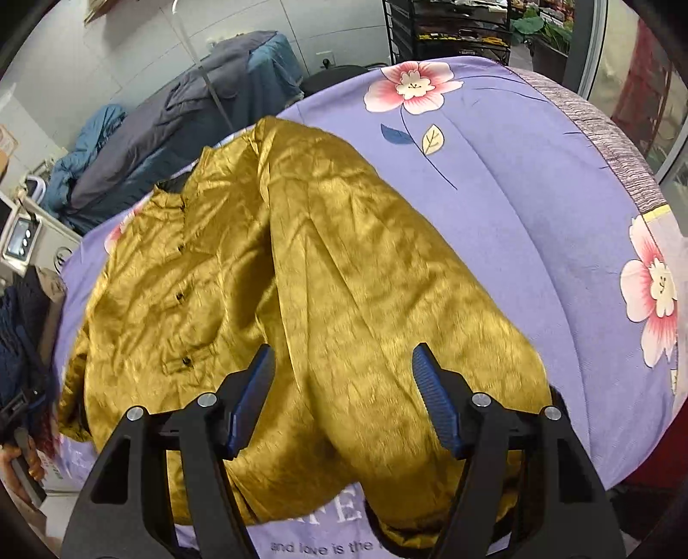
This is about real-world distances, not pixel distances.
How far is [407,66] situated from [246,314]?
45.6 cm

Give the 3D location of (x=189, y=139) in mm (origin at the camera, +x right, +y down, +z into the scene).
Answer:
(-576, -528, 774)

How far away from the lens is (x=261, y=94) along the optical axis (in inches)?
30.65

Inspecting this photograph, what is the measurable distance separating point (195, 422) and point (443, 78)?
460 millimetres

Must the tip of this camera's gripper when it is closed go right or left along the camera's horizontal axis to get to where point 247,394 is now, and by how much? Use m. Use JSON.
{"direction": "left", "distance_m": 0.033}

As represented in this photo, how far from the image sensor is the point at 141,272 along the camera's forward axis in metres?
0.333

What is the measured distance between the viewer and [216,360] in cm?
23.8

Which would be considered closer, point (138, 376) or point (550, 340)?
point (550, 340)

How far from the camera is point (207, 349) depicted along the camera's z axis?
0.246 m

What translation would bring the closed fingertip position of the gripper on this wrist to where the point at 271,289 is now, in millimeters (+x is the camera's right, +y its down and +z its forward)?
(-70, -27, 120)

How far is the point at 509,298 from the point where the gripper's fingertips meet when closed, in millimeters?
163

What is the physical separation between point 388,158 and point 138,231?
1.478ft

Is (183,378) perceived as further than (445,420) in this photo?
Yes

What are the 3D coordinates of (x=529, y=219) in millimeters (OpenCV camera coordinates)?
(184, -59, 209)

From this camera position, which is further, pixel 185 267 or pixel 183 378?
pixel 185 267

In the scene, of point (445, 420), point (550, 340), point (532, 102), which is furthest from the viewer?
point (532, 102)

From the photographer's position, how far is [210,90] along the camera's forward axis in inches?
24.40

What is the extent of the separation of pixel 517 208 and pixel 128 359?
53.1 centimetres

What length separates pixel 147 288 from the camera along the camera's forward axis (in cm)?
31.0

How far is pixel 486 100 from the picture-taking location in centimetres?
25.1

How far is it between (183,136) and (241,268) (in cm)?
87.9

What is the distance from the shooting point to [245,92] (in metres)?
0.727

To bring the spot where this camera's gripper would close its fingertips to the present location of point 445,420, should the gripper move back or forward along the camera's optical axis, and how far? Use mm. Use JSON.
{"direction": "back", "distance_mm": 58}

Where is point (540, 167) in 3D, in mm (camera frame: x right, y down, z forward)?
(220, -125, 212)

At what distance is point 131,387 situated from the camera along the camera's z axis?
0.261 metres

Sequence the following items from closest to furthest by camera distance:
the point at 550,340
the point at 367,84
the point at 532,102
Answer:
the point at 550,340
the point at 532,102
the point at 367,84

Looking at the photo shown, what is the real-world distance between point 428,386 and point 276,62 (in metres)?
1.132
